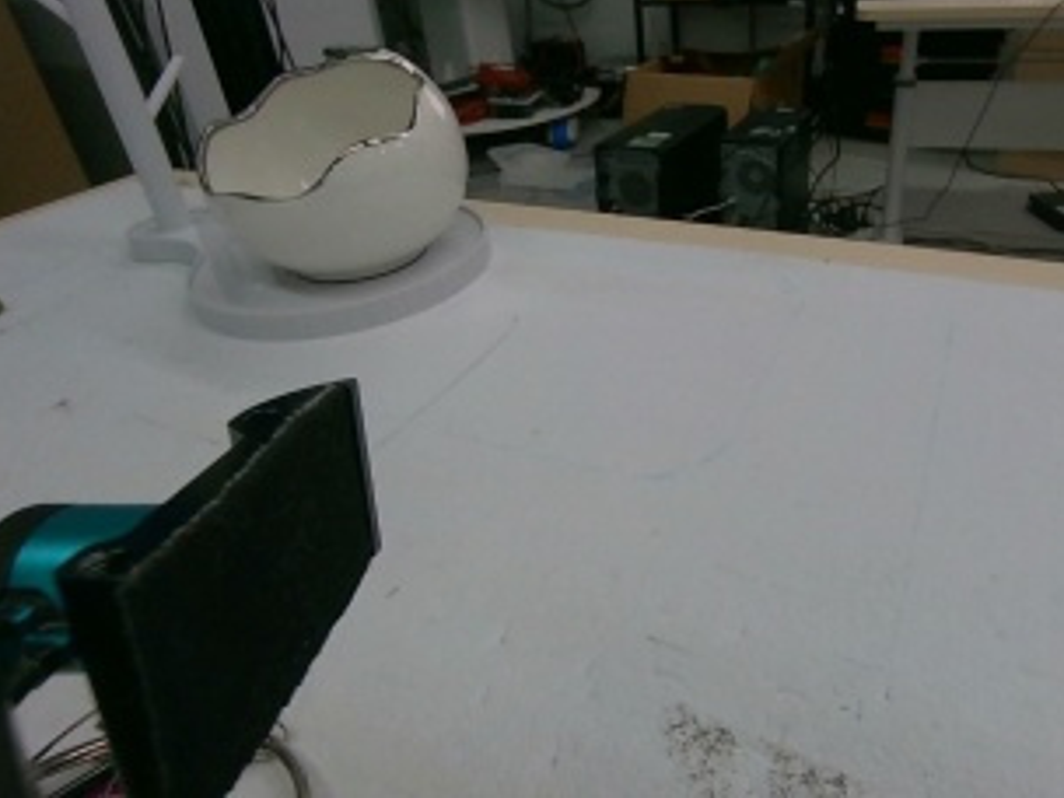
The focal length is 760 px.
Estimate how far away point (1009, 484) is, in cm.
26.2
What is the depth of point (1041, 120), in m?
1.630
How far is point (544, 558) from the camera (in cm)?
24.7
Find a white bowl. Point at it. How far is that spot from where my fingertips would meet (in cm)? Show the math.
Where the fingertips would meet: pixel (711, 421), depth ≈ 11.2 cm
White bowl: pixel (309, 211), depth ≈ 35.7 cm
Forward = object depth - fingertip depth = 35.7 - 11.2 = 24.5 cm
Right of the fingertips ≈ -17.0 cm
Down from the fingertips ≈ -8.4 cm
Distance = √(forward² + right² + down²) = √(24.5² + (-17.0)² + (-8.4)²) = 31.0 cm
